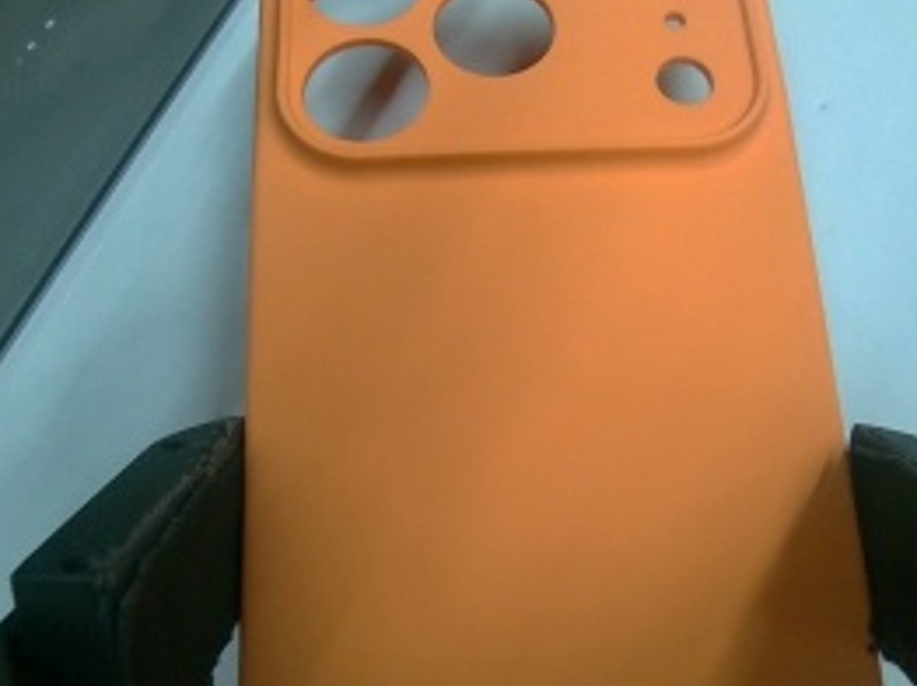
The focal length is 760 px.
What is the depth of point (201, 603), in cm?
7.4
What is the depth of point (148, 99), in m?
0.132
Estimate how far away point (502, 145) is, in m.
0.090
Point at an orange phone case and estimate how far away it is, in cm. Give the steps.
Location: (558, 652)
Edge pixels: (250, 416), (838, 416)
Size in the image = 838 − 250 = 588 px
Actual size ≈ 6.6 cm
Depth = focal length × actual size / size in the image = 760 × 6.6 / 588 = 8.5 cm
